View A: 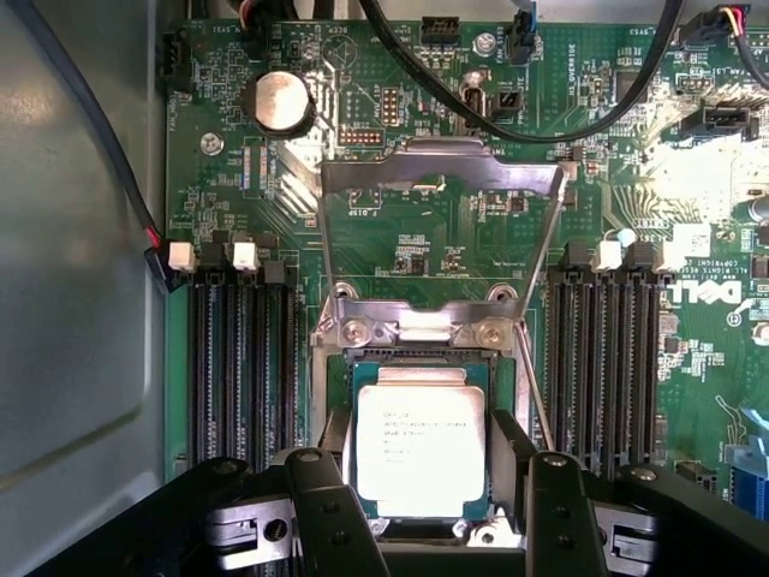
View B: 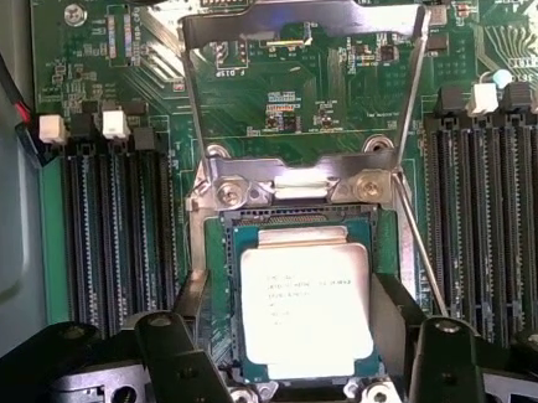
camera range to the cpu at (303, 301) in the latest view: 156 millimetres
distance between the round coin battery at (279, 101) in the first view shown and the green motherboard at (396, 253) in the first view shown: 65 millimetres
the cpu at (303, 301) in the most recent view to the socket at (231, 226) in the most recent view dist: 34 millimetres
